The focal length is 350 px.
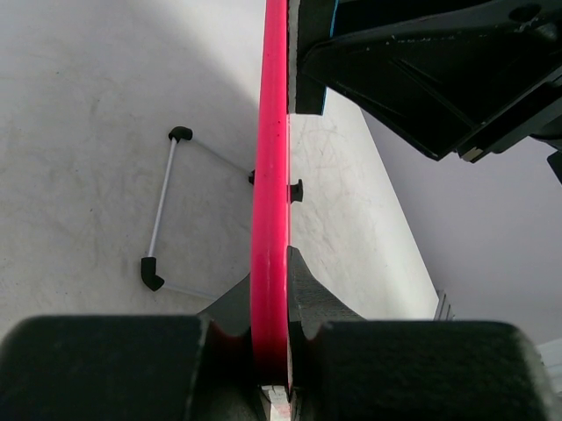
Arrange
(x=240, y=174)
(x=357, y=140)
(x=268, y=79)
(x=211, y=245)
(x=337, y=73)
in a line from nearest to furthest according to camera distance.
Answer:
(x=268, y=79) < (x=337, y=73) < (x=211, y=245) < (x=240, y=174) < (x=357, y=140)

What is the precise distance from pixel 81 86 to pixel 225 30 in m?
0.26

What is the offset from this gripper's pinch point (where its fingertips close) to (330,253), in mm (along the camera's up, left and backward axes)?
(-37, -70, -342)

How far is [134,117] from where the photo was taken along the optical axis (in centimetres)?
29.5

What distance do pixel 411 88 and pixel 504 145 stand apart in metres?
0.05

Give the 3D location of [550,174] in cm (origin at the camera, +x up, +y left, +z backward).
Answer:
(8.4, -54.7, -69.7)

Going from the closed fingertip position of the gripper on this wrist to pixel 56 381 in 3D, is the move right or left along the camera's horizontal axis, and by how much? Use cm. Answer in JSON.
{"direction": "left", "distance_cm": 1.8}

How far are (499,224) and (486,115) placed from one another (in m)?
0.75

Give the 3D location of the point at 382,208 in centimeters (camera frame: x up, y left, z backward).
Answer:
(1.6, -21.0, -72.6)

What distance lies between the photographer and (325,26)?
13.3 cm

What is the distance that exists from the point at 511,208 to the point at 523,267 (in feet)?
0.46

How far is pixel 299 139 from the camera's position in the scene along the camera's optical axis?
53.0 centimetres

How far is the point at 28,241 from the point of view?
0.20 metres

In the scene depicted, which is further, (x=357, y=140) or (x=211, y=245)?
(x=357, y=140)

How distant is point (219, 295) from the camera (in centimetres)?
30.7

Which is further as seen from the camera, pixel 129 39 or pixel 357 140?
pixel 357 140

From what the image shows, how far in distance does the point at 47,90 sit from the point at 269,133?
0.790ft

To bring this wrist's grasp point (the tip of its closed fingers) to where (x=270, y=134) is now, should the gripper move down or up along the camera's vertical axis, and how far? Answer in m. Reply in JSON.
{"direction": "up", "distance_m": 0.036}

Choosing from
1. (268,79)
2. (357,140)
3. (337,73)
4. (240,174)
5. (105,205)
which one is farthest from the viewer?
(357,140)

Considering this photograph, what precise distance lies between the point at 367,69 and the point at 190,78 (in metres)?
0.28

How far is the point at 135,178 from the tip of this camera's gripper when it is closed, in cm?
17.9

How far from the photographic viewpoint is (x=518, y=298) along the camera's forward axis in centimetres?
78.9

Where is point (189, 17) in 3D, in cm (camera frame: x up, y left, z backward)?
(23.6, 11.1, -40.4)

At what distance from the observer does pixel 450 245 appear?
83.2 cm

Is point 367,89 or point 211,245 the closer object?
point 367,89

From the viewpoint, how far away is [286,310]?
0.07 m

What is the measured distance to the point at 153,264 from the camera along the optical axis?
26.2 cm
